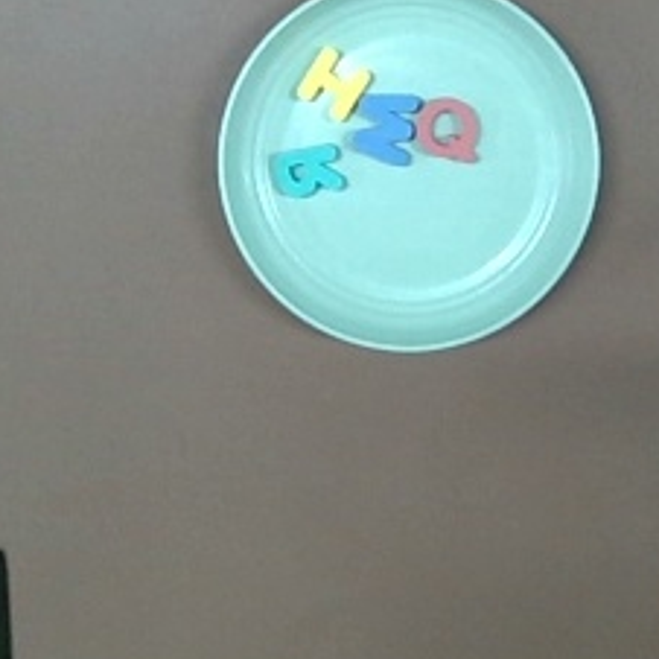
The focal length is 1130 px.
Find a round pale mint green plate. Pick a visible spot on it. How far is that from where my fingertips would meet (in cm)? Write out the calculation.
Where the fingertips would meet: pixel (343, 617), depth ≈ 16.4 cm
Round pale mint green plate: pixel (427, 252), depth ≈ 61.9 cm
Ahead = object depth − fingertip depth = 61.9 − 16.4 = 45.5 cm
Right of the fingertips ≈ 1.7 cm
Down from the fingertips ≈ -2.8 cm
Distance = √(ahead² + right² + down²) = √(45.5² + 1.7² + (-2.8)²) = 45.6 cm
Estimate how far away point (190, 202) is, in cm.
62.3
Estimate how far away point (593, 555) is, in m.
0.64
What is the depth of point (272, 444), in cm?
63.8
